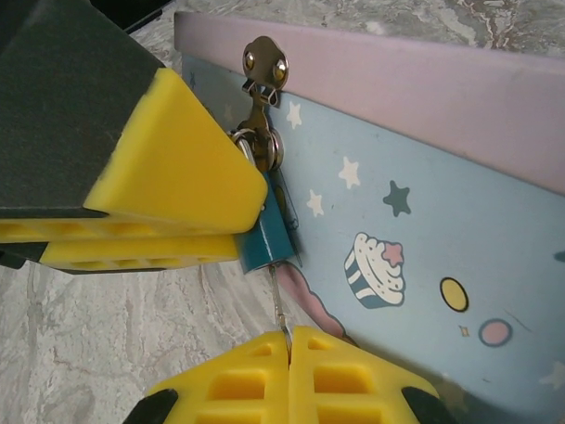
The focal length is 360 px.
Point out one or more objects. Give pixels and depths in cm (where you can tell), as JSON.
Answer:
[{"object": "hasp", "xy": [263, 64], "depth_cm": 9.6}, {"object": "thin metal key", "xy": [279, 308]}, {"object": "small teal padlock", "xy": [263, 246], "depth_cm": 9.8}]

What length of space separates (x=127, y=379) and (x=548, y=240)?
0.227 metres

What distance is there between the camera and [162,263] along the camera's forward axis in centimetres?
11.5

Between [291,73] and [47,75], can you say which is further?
[291,73]

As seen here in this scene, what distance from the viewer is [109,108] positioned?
0.064 m

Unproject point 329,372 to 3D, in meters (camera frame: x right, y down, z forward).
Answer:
(0.009, 0.032, 0.072)

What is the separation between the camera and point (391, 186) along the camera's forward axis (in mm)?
75

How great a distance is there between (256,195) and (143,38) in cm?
58.7

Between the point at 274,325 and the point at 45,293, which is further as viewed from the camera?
the point at 45,293

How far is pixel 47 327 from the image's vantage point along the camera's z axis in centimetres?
26.5

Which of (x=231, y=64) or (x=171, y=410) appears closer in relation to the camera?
(x=171, y=410)

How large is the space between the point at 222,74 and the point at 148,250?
0.062 m

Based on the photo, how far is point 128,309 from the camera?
24.5 centimetres

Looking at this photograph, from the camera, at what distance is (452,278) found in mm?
68

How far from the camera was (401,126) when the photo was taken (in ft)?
0.225

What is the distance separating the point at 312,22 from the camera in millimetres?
387

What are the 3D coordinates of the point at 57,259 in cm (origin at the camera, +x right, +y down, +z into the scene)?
(-6.1, 1.3, 9.9)
